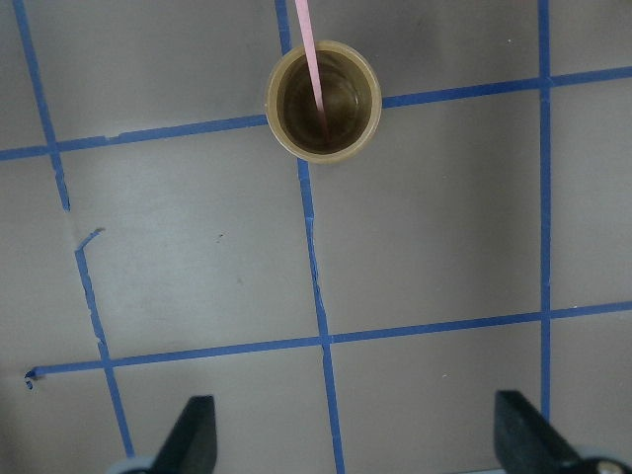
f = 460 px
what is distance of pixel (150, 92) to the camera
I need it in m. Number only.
0.443
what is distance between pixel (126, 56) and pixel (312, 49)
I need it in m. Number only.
0.224
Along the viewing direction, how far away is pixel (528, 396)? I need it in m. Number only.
0.519
